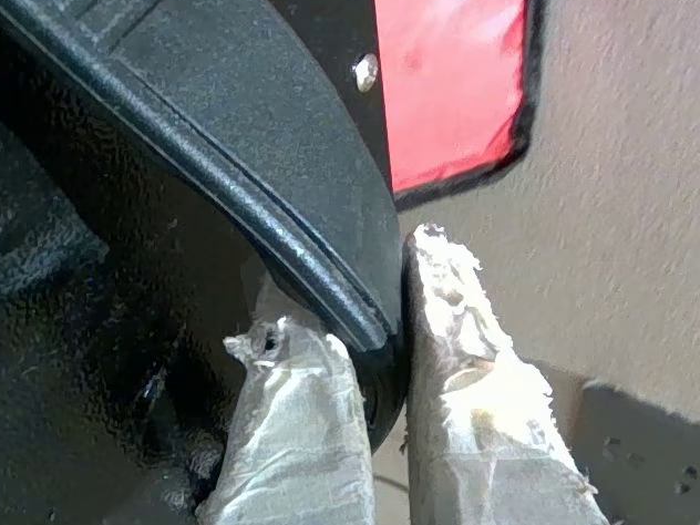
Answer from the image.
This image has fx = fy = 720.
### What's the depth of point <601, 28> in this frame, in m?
0.322 metres

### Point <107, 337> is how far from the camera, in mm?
112 millimetres

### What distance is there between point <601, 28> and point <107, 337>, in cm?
28.1 centimetres

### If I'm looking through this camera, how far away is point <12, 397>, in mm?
100 millimetres

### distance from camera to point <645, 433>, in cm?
45.0 centimetres

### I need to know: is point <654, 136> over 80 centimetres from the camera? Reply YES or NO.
NO

